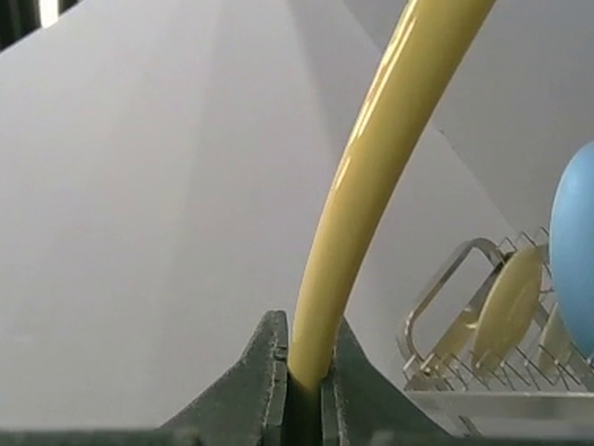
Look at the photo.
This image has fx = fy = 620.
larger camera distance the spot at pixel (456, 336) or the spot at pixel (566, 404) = the spot at pixel (456, 336)
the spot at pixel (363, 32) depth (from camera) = 89.9 centimeters
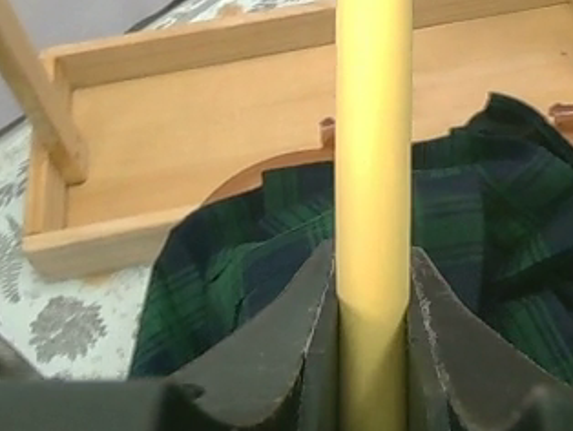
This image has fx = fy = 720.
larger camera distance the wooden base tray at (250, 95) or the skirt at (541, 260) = the wooden base tray
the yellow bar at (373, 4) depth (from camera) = 10.1 centimeters
